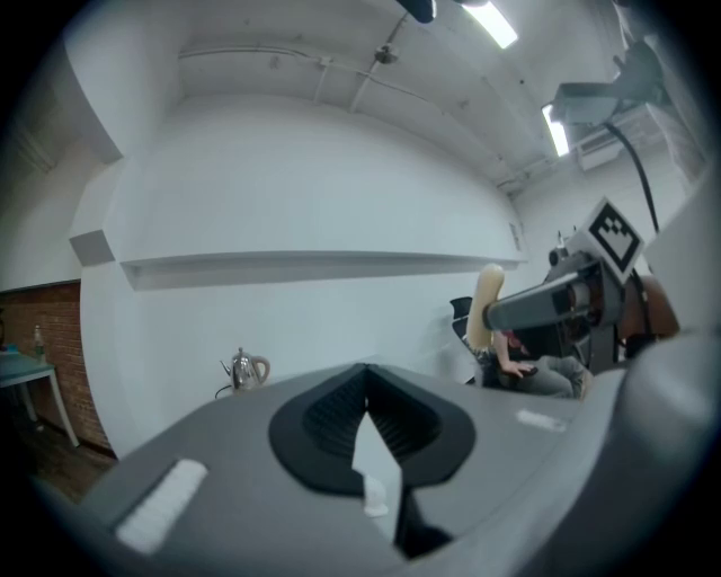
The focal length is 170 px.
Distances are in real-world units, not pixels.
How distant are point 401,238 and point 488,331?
42.96 inches

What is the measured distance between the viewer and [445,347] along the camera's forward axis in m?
1.377

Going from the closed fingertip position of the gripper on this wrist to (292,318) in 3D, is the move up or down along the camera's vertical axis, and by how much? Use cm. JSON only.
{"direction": "down", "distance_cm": 13.6}

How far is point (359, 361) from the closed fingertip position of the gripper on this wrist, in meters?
1.013

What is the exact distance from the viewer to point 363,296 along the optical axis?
3.647ft

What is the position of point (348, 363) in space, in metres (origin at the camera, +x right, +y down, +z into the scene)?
(-0.066, 0.493, 1.012)

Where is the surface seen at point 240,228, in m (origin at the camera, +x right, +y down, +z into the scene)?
(-0.600, -0.287, 0.741)

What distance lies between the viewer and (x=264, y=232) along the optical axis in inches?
31.07

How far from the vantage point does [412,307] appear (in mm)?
1268

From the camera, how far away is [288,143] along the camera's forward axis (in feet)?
2.996

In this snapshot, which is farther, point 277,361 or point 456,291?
point 456,291

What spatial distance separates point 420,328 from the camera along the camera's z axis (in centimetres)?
127.6

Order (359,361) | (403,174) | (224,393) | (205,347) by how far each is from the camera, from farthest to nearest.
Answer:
(403,174), (359,361), (205,347), (224,393)

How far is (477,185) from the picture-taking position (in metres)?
1.993

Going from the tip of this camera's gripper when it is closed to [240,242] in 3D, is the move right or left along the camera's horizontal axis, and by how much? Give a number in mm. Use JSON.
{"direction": "left", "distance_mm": 594}

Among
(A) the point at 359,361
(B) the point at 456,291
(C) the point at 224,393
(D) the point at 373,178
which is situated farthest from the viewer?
(B) the point at 456,291

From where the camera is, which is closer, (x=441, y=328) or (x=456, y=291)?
(x=441, y=328)

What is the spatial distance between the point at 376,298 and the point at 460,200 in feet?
5.056

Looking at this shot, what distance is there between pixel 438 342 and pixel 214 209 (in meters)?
1.810

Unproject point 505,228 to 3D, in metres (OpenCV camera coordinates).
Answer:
(2.361, -0.918, 2.195)

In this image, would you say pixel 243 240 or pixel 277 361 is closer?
pixel 243 240

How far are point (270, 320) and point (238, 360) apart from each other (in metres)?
0.270

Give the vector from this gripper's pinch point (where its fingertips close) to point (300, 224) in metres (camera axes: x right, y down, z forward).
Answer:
(-0.327, -0.379, 0.762)

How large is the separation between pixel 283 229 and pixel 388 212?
70.9 centimetres

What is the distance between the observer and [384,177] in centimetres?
119.9

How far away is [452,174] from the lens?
5.608ft

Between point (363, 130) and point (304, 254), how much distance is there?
129.9 centimetres
